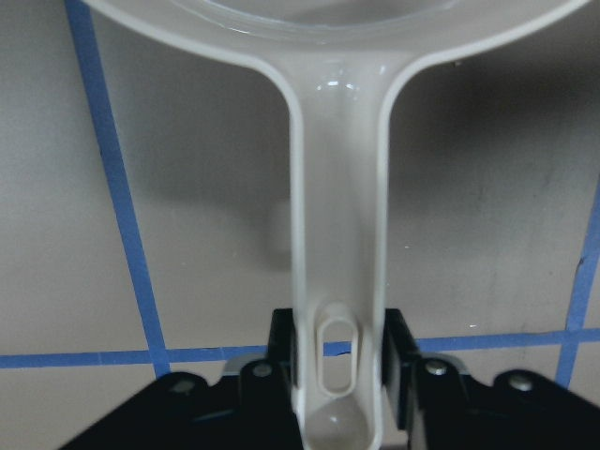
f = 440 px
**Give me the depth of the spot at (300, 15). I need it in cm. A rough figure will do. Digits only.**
18

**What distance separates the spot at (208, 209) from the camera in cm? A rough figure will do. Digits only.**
21

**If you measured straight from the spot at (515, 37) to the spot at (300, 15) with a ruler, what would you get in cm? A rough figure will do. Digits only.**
8

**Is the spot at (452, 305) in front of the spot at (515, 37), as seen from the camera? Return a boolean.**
False

